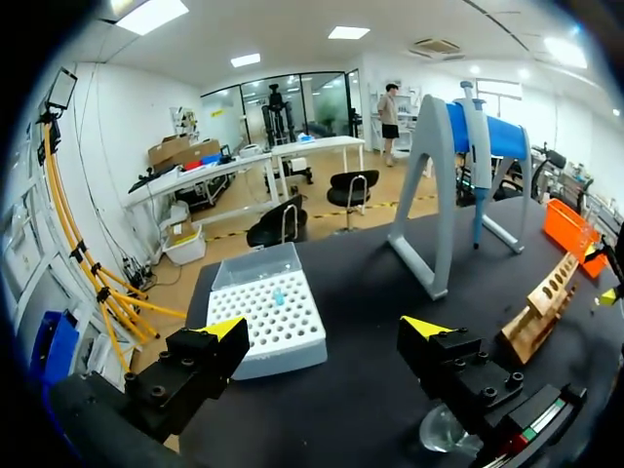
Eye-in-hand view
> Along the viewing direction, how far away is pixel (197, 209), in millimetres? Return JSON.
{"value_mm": 2709}
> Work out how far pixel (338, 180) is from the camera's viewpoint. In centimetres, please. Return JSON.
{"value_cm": 119.3}
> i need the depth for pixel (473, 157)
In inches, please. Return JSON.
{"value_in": 7.6}
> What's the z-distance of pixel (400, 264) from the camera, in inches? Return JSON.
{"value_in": 13.5}
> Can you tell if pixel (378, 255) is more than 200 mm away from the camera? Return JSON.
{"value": true}
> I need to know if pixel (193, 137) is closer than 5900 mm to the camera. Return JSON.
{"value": true}
